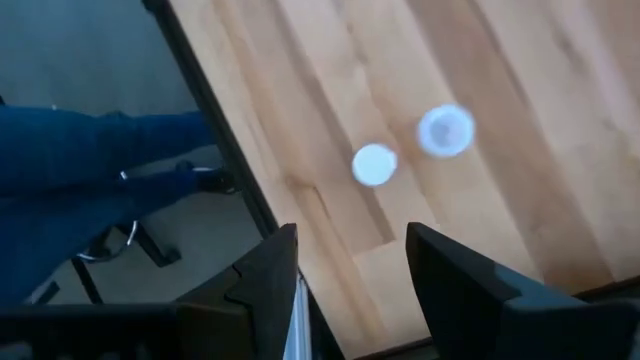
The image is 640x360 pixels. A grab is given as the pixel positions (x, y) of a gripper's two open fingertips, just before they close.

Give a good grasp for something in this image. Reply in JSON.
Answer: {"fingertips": [[438, 94], [446, 167]]}

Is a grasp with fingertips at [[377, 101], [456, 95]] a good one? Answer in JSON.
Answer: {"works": false, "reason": "misses"}

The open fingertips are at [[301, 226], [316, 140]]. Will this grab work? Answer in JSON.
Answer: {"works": false, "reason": "misses"}

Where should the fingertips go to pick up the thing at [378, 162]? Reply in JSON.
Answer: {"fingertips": [[360, 134], [396, 188]]}

